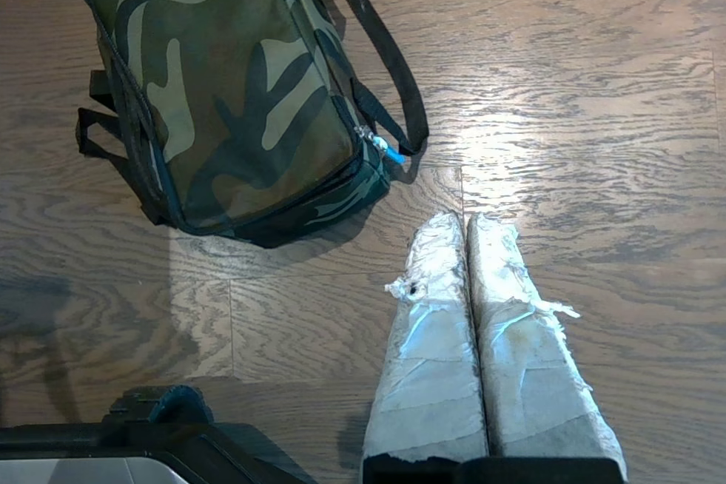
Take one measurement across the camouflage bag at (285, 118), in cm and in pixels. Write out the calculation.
Actual size ~ 43.6 cm
Edge pixels: (78, 118), (425, 118)
Apparent size = 425 - 78 = 347 px
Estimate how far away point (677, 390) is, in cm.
55.6
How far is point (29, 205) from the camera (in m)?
0.60
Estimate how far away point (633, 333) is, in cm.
56.0
